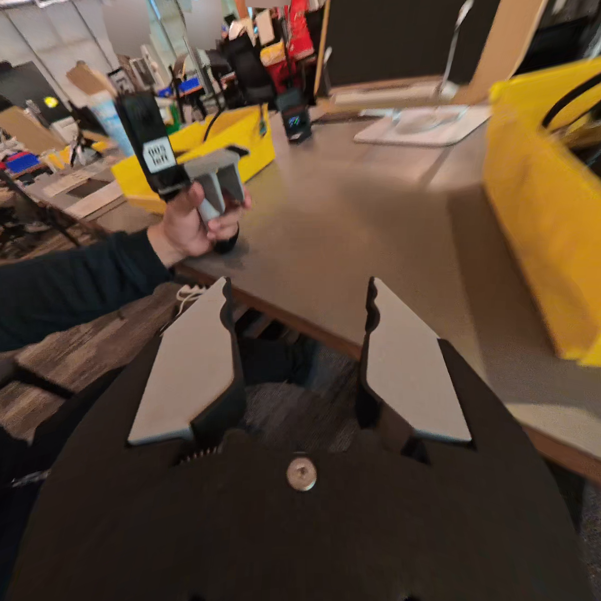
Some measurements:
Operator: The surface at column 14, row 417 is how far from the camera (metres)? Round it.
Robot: Approx. 1.29 metres.
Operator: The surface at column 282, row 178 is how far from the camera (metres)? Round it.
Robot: Approx. 0.51 metres.
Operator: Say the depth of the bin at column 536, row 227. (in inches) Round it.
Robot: Approx. 7 inches.
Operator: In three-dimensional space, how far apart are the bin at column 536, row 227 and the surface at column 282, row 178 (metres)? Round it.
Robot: Approx. 0.43 metres.
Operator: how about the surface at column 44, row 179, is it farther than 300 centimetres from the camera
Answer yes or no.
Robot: No.
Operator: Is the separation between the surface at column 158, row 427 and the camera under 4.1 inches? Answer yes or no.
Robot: Yes.
